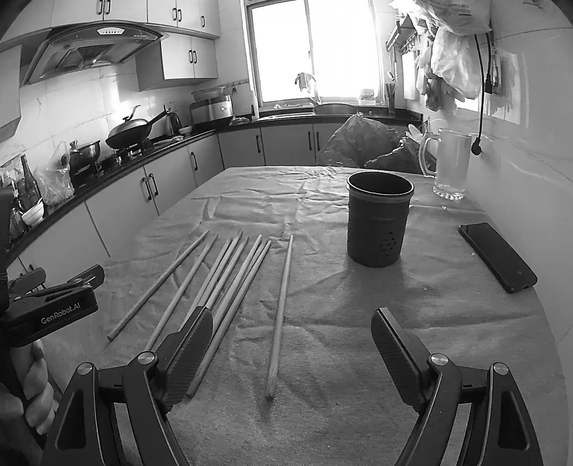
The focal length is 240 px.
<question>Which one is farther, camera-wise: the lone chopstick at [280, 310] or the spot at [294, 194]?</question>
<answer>spot at [294, 194]</answer>
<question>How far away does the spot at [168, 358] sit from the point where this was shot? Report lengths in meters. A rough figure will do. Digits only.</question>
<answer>0.07</answer>
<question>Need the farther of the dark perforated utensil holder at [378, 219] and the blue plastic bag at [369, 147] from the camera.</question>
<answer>blue plastic bag</answer>
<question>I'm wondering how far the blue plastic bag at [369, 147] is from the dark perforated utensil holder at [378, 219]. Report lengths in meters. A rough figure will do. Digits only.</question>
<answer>0.68</answer>
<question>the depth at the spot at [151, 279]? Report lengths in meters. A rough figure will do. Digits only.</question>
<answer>0.30</answer>
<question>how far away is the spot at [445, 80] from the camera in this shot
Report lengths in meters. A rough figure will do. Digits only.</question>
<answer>0.50</answer>
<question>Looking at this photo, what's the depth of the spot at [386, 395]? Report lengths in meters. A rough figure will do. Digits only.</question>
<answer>0.15</answer>
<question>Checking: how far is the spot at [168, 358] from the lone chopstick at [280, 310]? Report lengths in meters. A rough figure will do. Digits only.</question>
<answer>0.17</answer>
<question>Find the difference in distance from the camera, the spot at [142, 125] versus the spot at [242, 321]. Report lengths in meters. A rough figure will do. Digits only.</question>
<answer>0.88</answer>
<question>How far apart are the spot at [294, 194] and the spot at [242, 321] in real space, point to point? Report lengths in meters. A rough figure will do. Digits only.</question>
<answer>0.32</answer>
